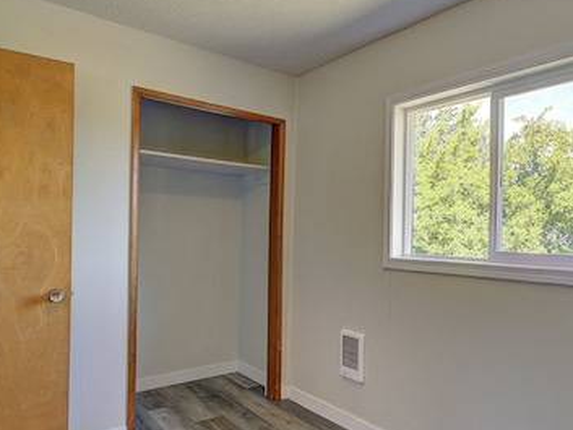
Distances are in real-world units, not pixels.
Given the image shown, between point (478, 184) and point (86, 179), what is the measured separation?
221 cm

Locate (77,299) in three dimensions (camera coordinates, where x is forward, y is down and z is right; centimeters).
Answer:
(278, 49, -113)

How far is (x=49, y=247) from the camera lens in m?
2.54

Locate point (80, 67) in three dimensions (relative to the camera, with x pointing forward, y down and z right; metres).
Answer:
(2.88, -0.84, -1.12)

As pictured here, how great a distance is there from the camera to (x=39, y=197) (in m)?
2.53

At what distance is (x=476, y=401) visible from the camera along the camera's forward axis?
6.53 feet

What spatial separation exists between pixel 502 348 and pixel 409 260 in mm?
713

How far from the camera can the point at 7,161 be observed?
2.48 meters

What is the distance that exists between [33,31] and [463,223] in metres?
2.54

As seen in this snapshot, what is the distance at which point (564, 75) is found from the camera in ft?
5.82

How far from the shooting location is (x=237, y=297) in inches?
166

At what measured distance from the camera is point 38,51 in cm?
278

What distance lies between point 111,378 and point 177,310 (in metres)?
1.12

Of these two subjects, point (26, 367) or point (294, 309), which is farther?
point (294, 309)

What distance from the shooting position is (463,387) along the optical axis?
81.2 inches

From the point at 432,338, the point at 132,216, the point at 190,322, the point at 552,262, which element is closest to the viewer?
the point at 552,262

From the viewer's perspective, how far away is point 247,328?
4068mm

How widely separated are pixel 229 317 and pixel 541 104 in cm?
318

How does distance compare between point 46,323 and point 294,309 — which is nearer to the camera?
point 46,323

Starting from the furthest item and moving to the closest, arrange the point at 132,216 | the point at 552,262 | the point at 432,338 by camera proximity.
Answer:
the point at 132,216
the point at 432,338
the point at 552,262

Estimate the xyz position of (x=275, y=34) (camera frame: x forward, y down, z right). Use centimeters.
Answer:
(287, -111, -4)

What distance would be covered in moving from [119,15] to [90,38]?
0.71 feet

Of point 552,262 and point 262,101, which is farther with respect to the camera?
point 262,101
